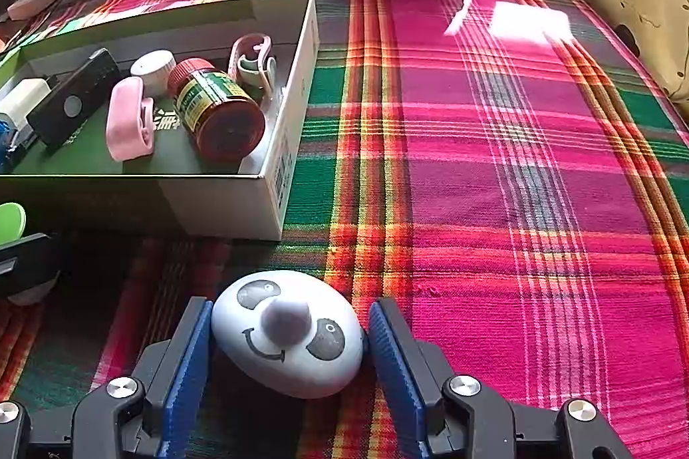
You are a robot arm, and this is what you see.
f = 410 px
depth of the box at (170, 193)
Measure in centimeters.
13.9 centimeters
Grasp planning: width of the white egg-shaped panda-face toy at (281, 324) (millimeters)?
44 millimeters
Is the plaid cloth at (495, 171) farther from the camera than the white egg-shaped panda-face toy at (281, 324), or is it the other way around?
the plaid cloth
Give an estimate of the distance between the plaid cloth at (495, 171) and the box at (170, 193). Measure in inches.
5.2 inches
